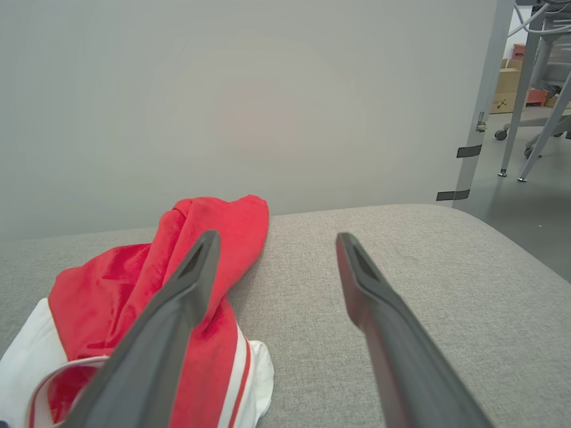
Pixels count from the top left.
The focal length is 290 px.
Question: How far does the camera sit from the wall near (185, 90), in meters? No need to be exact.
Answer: 0.52 m.

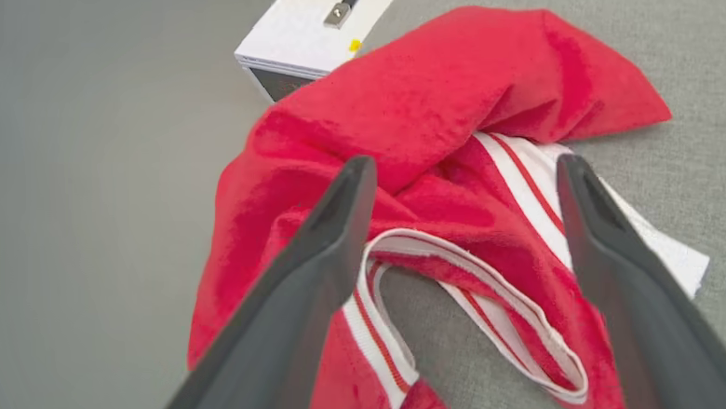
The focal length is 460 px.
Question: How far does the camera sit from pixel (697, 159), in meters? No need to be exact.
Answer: 0.21 m.

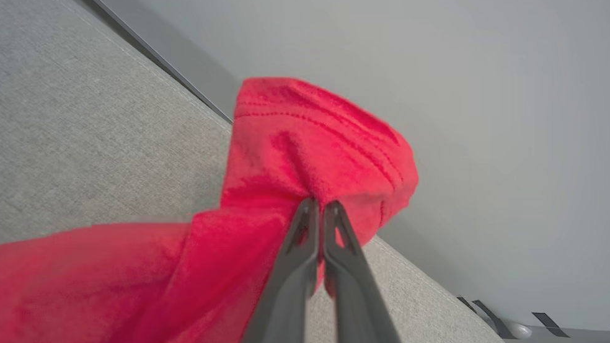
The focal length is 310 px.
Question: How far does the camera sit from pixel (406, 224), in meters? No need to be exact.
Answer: 0.47 m.

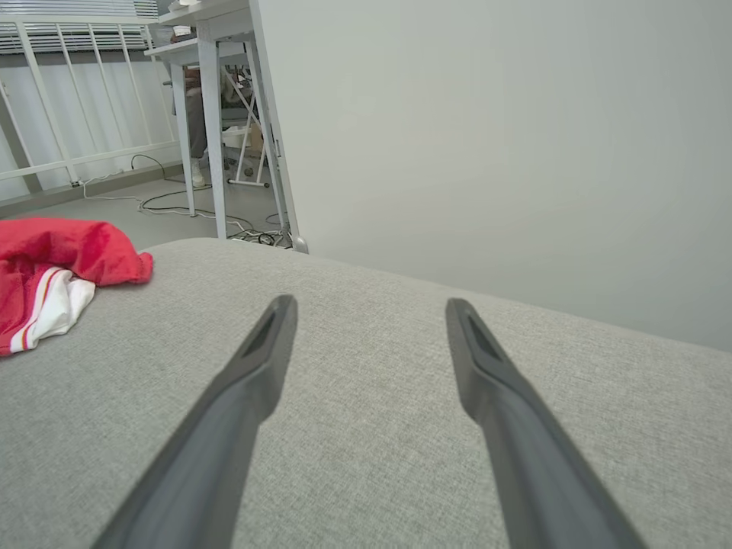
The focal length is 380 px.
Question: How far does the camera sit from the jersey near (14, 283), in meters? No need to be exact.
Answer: 0.34 m.

